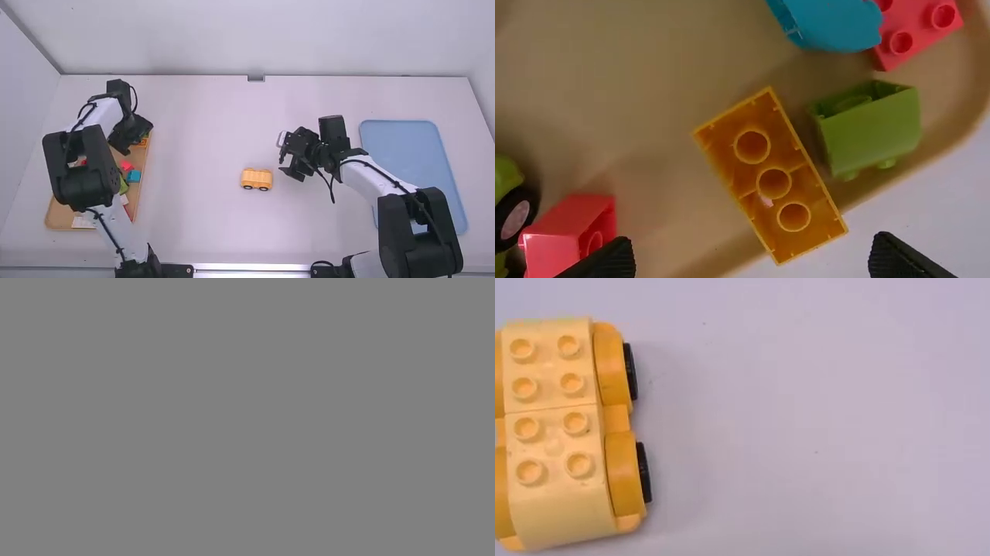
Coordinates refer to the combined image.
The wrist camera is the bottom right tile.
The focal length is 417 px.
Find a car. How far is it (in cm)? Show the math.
Location: (558, 440)
Opposite edges: (540, 320), (570, 543)
Size in the image = √((570 − 540)² + (543 − 320)²) = 225 px
Actual size ≈ 8.7 cm
Depth = focal length × actual size ÷ size in the image = 417 × 8.7 ÷ 225 = 16.1 cm
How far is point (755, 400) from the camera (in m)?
0.217
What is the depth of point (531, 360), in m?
0.155
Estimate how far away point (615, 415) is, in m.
0.172
